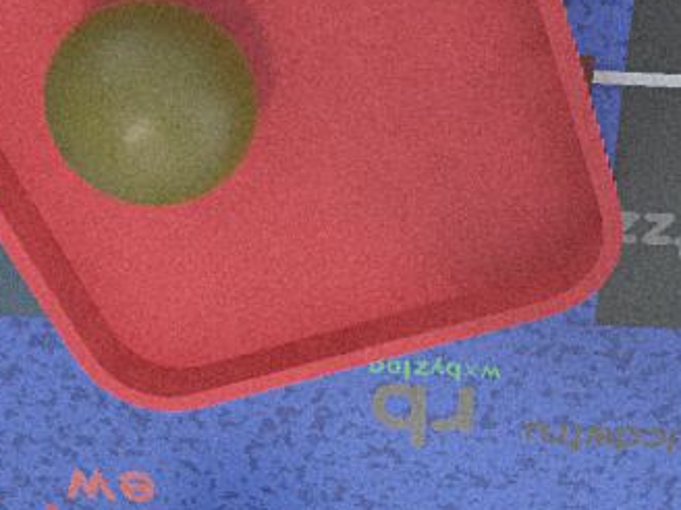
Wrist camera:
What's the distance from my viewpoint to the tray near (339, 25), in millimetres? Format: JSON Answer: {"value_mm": 209}
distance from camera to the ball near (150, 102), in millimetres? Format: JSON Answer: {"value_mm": 183}
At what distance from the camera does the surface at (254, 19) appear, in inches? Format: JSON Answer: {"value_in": 8.3}
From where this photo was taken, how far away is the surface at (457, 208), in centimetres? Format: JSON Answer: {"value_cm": 22.5}
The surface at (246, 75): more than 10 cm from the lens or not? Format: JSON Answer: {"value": true}
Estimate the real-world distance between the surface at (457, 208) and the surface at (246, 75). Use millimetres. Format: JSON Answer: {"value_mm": 58}
